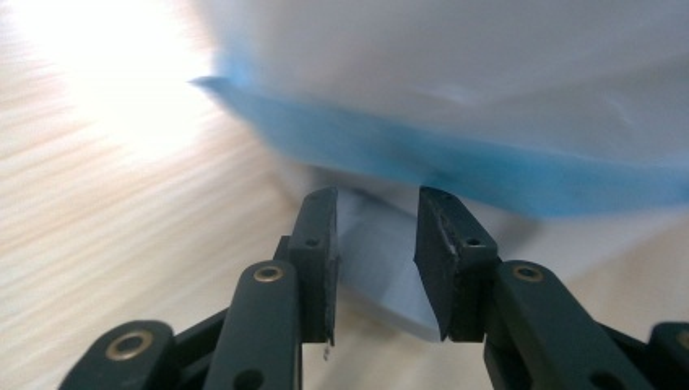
Relative to pixel column 351, row 251, pixel column 657, row 303 is further back by 2.3 cm.
Pixel column 267, row 241 lies at roughly 15.2 cm from the camera.
Of the pair pixel column 116, row 129 and pixel column 410, row 278, the one farther out is pixel column 116, row 129.
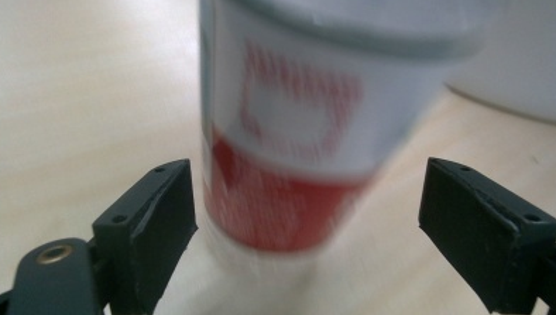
Relative to pixel column 71, row 170, pixel column 86, row 106 is further back by 3.0 cm.
Pixel column 95, row 12 lies at roughly 26.0 cm from the camera.
Of the pair pixel column 72, row 10 and pixel column 44, row 228, the one farther out is pixel column 72, row 10.
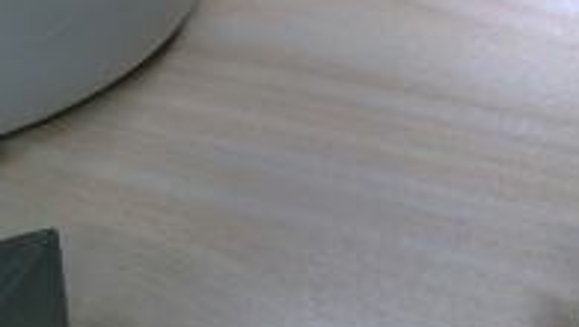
Relative to pixel column 497, row 239, the desk at column 532, row 60 is further back by 2.2 cm.
Pixel column 429, row 46 lies at roughly 14.0 cm from the camera.
